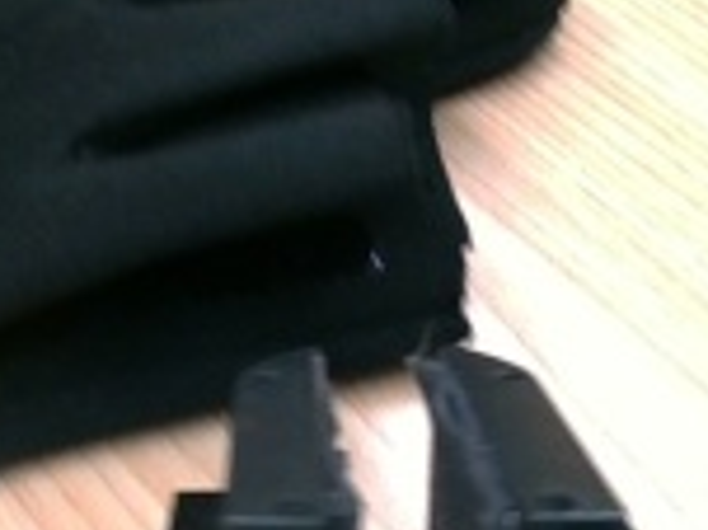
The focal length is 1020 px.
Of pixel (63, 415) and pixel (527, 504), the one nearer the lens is pixel (527, 504).
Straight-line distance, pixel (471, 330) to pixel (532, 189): 1.2 in.
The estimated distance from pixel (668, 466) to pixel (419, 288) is 1.7 in.
